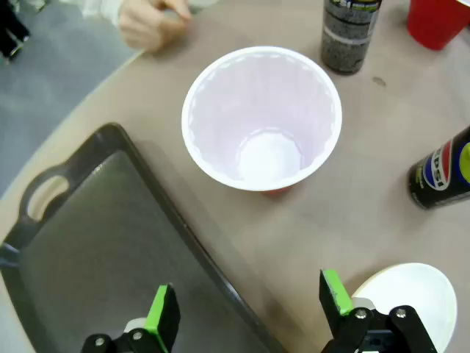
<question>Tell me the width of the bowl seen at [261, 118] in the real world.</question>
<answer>9.5 cm</answer>
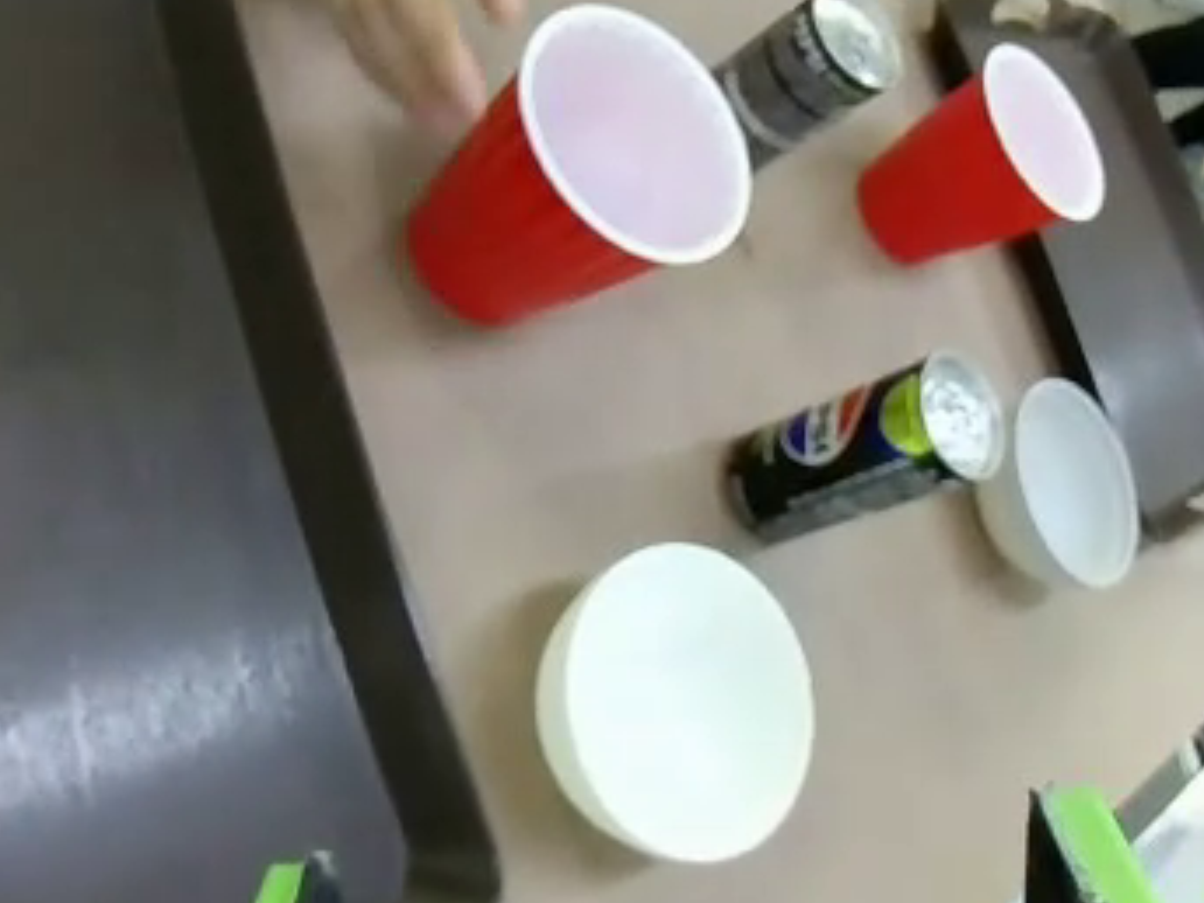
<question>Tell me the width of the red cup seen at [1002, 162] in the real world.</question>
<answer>8.0 cm</answer>
